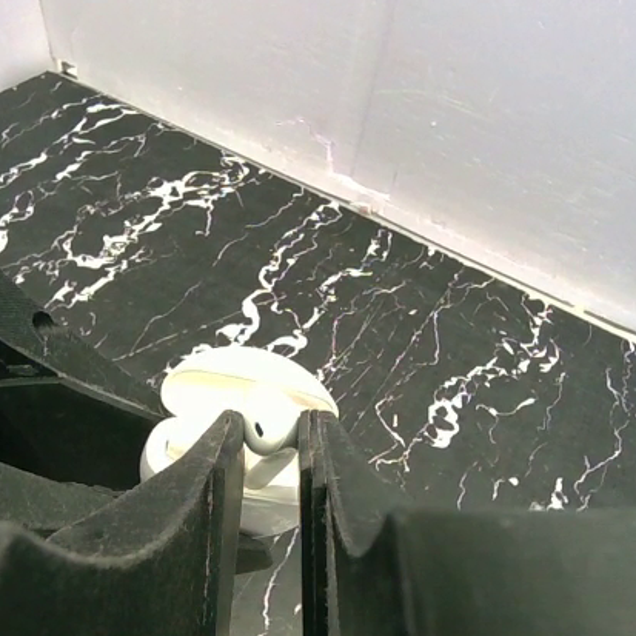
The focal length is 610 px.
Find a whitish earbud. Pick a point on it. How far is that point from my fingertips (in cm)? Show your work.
Where the fingertips would meet: pixel (273, 422), depth ≈ 14.9 cm
Whitish earbud: pixel (271, 413), depth ≈ 15.2 cm
Ahead = object depth - fingertip depth = 15.2 - 14.9 = 0.3 cm
Right of the fingertips ≈ 0.0 cm
Down from the fingertips ≈ -0.2 cm
Distance = √(ahead² + right² + down²) = √(0.3² + 0.0² + (-0.2)²) = 0.4 cm
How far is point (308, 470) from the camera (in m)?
0.10
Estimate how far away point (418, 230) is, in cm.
58.7
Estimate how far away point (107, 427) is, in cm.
17.0
